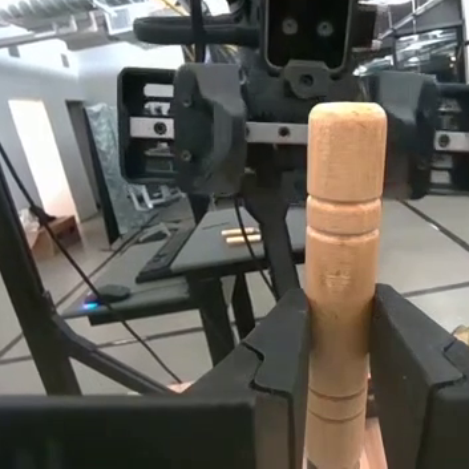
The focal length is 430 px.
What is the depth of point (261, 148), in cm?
22.0
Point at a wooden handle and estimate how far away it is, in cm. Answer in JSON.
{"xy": [346, 150], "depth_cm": 8.6}
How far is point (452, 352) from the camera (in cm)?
7.0
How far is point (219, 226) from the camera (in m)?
1.44
